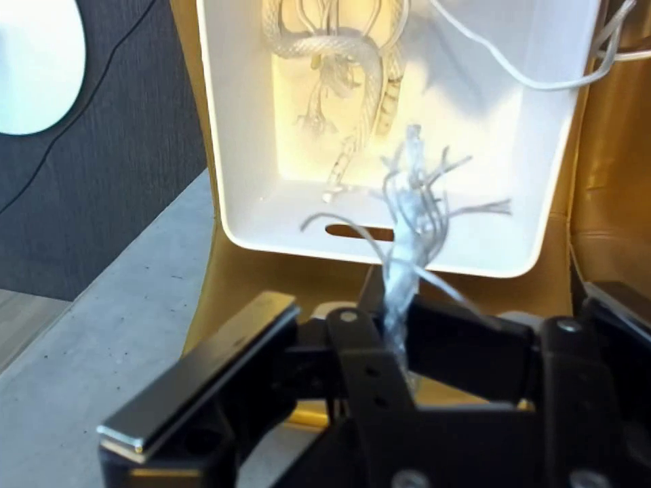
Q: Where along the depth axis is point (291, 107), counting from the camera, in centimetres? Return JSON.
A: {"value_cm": 58.0}
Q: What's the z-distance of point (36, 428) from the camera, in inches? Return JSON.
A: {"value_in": 22.5}
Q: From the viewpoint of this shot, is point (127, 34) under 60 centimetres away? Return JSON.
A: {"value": false}
